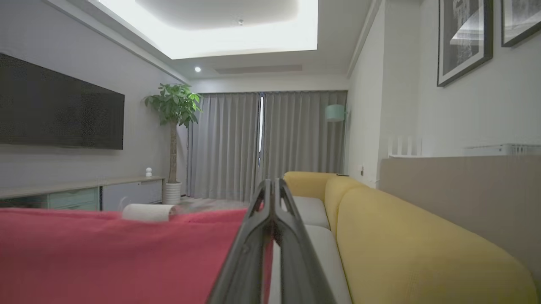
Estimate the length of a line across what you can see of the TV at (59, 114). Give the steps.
True size: about 69.1 cm
Opposite edges: (58, 146), (62, 74)
Apparent size = sqrt((62 - 58)^2 + (146 - 74)^2) = 72 px
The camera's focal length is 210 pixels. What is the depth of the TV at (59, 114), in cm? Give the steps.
Distance = focal length * true size / apparent size = 210 * 69.1 / 72 = 201.5 cm
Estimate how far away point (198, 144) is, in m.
4.015
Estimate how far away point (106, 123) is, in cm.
237.2
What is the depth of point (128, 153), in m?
2.776
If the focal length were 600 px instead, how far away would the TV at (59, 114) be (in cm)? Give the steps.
Distance = focal length * true size / apparent size = 600 * 69.1 / 72 = 575.8 cm
